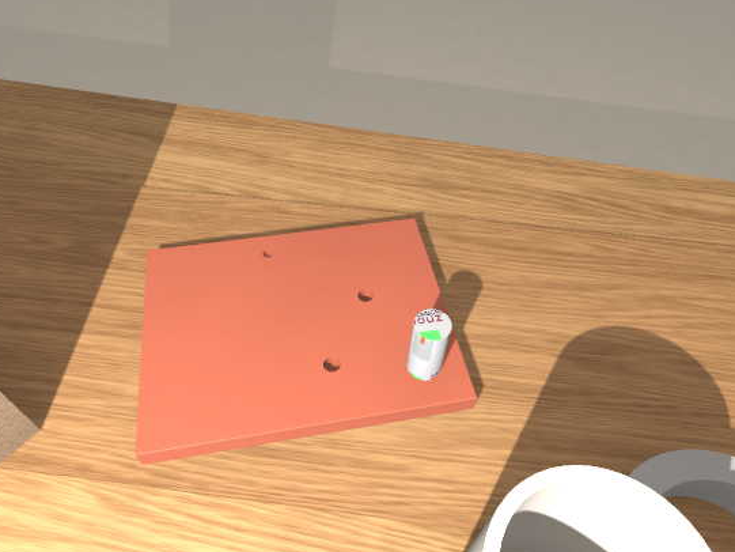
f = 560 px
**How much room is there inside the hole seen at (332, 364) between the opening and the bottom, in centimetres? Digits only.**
0.6

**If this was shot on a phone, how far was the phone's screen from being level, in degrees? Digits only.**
39

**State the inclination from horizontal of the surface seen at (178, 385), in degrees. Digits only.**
0

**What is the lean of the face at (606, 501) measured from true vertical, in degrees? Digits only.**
0

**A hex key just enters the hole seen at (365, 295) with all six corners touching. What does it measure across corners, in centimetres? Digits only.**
0.9

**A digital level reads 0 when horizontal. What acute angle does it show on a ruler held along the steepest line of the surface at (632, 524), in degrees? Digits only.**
90

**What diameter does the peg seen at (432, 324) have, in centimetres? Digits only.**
1.9

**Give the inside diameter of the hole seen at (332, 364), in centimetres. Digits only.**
1.0

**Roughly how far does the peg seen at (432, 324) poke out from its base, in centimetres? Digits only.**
3.9

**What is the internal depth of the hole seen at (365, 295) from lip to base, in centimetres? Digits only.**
0.7

